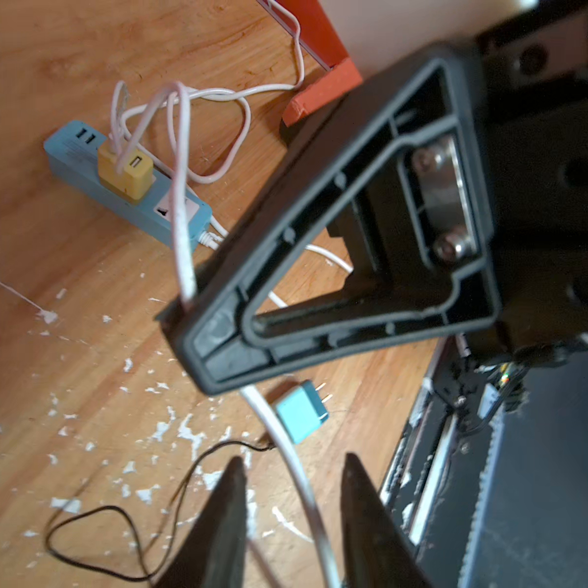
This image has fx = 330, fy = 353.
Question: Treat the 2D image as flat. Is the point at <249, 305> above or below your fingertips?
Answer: above

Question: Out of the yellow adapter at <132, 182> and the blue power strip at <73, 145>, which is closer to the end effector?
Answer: the yellow adapter

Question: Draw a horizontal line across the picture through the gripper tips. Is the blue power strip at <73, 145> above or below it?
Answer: above

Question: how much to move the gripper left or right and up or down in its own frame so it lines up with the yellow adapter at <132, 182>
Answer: left: 0.140 m, then up: 0.031 m

